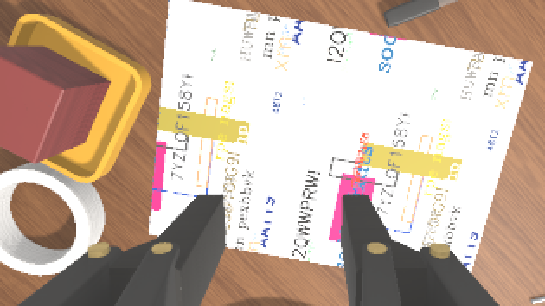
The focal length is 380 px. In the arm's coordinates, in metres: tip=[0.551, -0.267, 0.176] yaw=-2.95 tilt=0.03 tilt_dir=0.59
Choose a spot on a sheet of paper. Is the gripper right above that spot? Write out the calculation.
Sheet of paper: at (327, 132)
Where the gripper would land: (306, 118)
Offset right in the image ≈ 0.018 m
Offset up in the image ≈ -0.013 m
Image right, in the arm's axes = (cos(yaw), sin(yaw)) = (cos(-2.95), sin(-2.95)) = (-0.982, -0.190)
Image up, in the arm's axes = (-sin(yaw), cos(yaw)) = (0.190, -0.982)
Move = offset right × image right + offset up × image up = 0.018 × (-0.982, -0.190) + (-0.013) × (0.190, -0.982) = (-0.020, 0.009) m
New position = tip + move = (0.551, -0.267) + (-0.020, 0.009) = (0.531, -0.258) m
Distance to move = √((-0.020)² + 0.009²) = 0.022 m
Lined up (within 0.02 m)? 0.022 ≥ 0.02, so no
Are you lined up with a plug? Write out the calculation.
Plug: at (419, 6)
Where the gripper would land: (306, 118)
Offset right in the image ≈ 0.087 m
Offset up in the image ≈ 0.089 m
Image right, in the arm's axes = (cos(yaw), sin(yaw)) = (cos(-2.95), sin(-2.95)) = (-0.982, -0.190)
Image up, in the arm's axes = (-sin(yaw), cos(yaw)) = (0.190, -0.982)
Move = offset right × image right + offset up × image up = 0.087 × (-0.982, -0.190) + 0.089 × (0.190, -0.982) = (-0.069, -0.104) m
New position = tip + move = (0.551, -0.267) + (-0.069, -0.104) = (0.482, -0.371) m
Distance to move = √((-0.069)² + (-0.104)²) = 0.125 m
Lined up (within 0.02 m)? 0.125 ≥ 0.02, so no
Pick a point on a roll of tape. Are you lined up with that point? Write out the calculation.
Roll of tape: at (11, 235)
Where the gripper would land: (306, 118)
Offset right in the image ≈ -0.265 m
Offset up in the image ≈ -0.107 m
Image right, in the arm's axes = (cos(yaw), sin(yaw)) = (cos(-2.95), sin(-2.95)) = (-0.982, -0.190)
Image up, in the arm's axes = (-sin(yaw), cos(yaw)) = (0.190, -0.982)
Move = offset right × image right + offset up × image up = -0.265 × (-0.982, -0.190) + (-0.107) × (0.190, -0.982) = (0.240, 0.155) m
New position = tip + move = (0.551, -0.267) + (0.240, 0.155) = (0.791, -0.112) m
Distance to move = √(0.240² + 0.155²) = 0.286 m
Lined up (within 0.02 m)? 0.286 ≥ 0.02, so no
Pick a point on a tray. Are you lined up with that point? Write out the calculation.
Tray: at (113, 101)
Where the gripper would land: (306, 118)
Offset right in the image ≈ -0.162 m
Offset up in the image ≈ 0.014 m
Image right, in the arm's axes = (cos(yaw), sin(yaw)) = (cos(-2.95), sin(-2.95)) = (-0.982, -0.190)
Image up, in the arm's axes = (-sin(yaw), cos(yaw)) = (0.190, -0.982)
Move = offset right × image right + offset up × image up = -0.162 × (-0.982, -0.190) + 0.014 × (0.190, -0.982) = (0.162, 0.017) m
New position = tip + move = (0.551, -0.267) + (0.162, 0.017) = (0.713, -0.250) m
Distance to move = √(0.162² + 0.017²) = 0.163 m
Lined up (within 0.02 m)? 0.163 ≥ 0.02, so no
